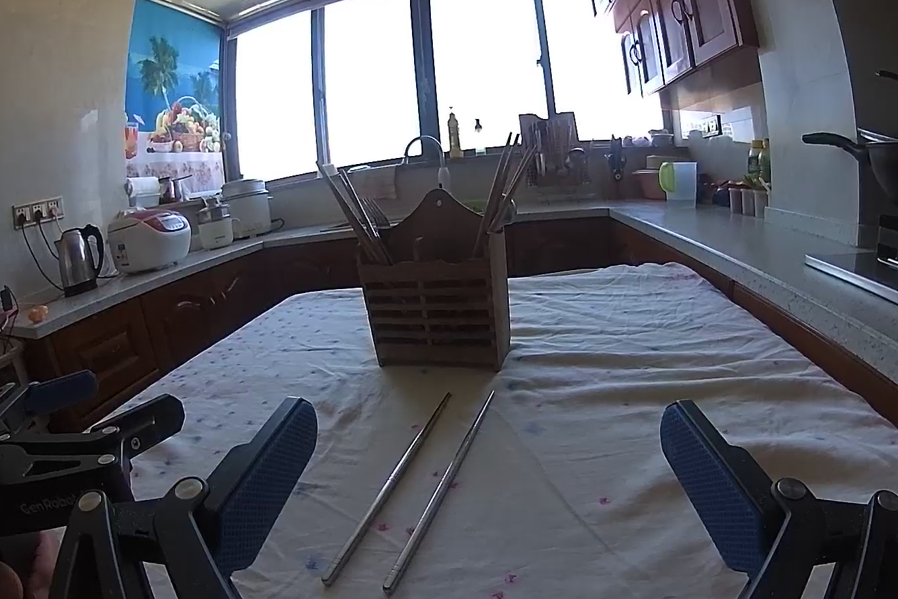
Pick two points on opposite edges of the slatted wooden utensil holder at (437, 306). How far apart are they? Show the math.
True span ≈ 19.1 cm
Opposite edges: (428, 194), (437, 365)
Span in pixels = √((437 - 428)² + (365 - 194)²) = 171 px
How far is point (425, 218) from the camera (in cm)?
46.4
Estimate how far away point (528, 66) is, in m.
2.04
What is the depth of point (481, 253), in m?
0.41
